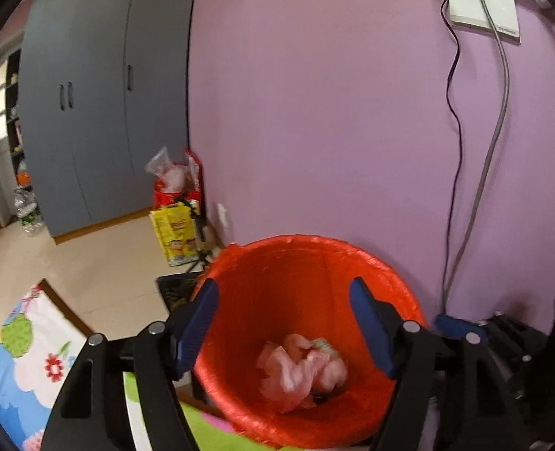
- Less than 200 centimeters from the camera: is that where the point at (114, 166) is?
- yes
- Less than 210 centimeters from the camera: is that where the point at (179, 113) is?
- yes
- Less than 78 centimeters from the camera: is that where the point at (183, 232) is?
- no
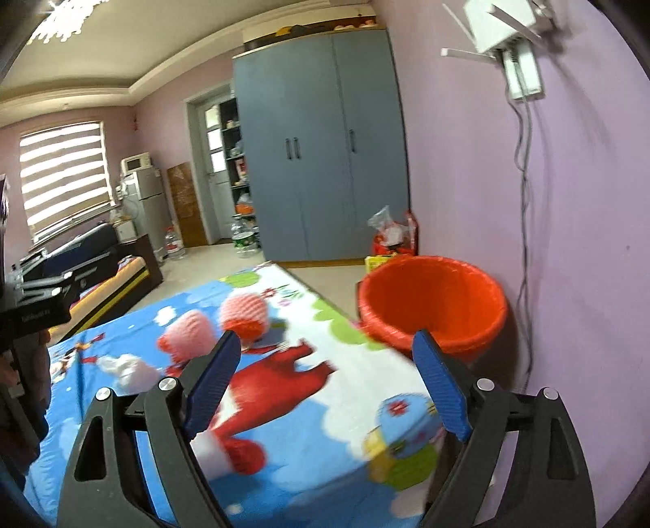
- Less than 70 centimeters from the camera: is that where the point at (337, 137) is?
- no
- Less than 16 centimeters from the camera: is that where the point at (280, 451) is?
- no
- Less than 20 centimeters from the camera: is that where the point at (469, 134) is?
- no
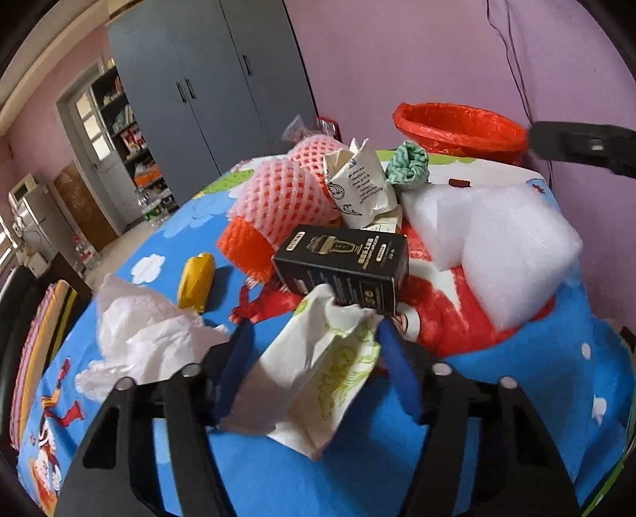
- Less than 18 centimeters from the camera: is that where the point at (217, 189) is?
- no
- Less than 200 centimeters from the camera: is that where the point at (386, 143) is?
- yes
- Less than 15 centimeters from the camera: is that where the point at (286, 291) is?
- no
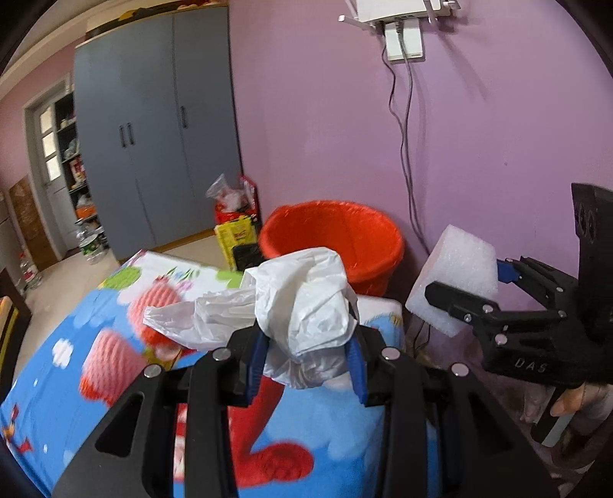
- Less than 10 centimeters from the camera: is that where the point at (271, 436) is?
- no
- Less than 200 centimeters from the camera: is that where the point at (254, 174) is?
- yes
- Less than 70 centimeters from the camera: is that where the point at (445, 347) is?
- yes
